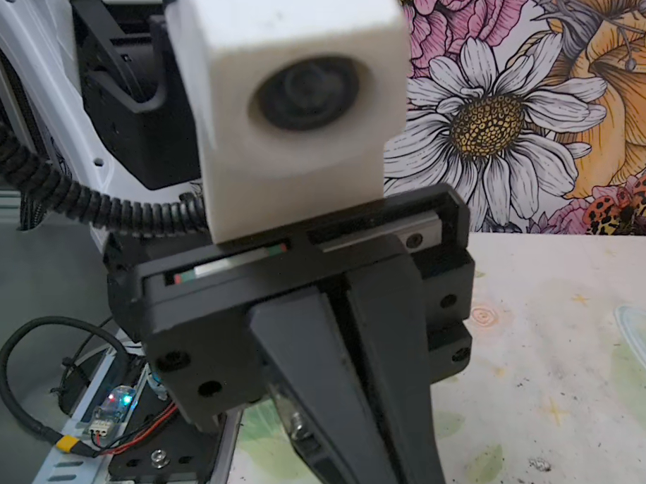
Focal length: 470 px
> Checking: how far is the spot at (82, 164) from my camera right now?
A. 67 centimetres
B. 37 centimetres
B
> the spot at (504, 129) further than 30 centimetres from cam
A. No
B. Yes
B
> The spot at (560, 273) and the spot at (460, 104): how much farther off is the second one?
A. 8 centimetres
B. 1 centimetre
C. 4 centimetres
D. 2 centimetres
A
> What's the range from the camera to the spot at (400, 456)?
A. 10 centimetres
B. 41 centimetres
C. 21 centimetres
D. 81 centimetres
A
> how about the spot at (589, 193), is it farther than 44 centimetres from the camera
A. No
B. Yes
B
